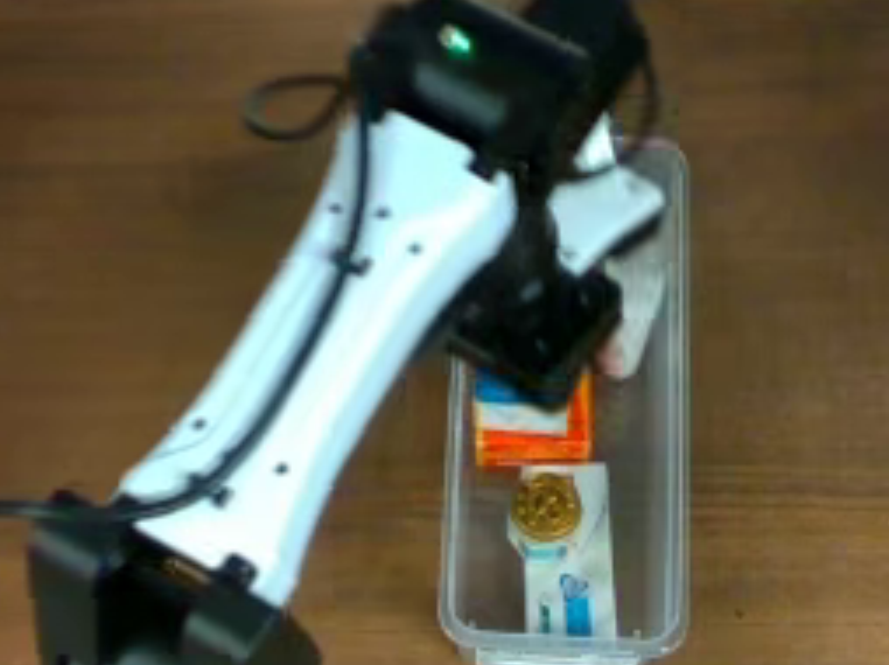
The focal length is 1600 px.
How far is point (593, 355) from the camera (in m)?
0.76
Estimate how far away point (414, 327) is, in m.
0.59
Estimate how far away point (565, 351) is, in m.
0.74
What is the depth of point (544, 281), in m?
0.72
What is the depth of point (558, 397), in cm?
75.4
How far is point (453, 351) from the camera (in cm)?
76.5
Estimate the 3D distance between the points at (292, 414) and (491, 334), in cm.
20.4
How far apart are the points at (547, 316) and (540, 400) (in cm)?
4.0
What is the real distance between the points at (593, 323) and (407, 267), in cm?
19.3
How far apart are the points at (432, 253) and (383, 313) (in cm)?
2.9
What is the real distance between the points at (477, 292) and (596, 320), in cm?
6.8
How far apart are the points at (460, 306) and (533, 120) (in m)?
0.16
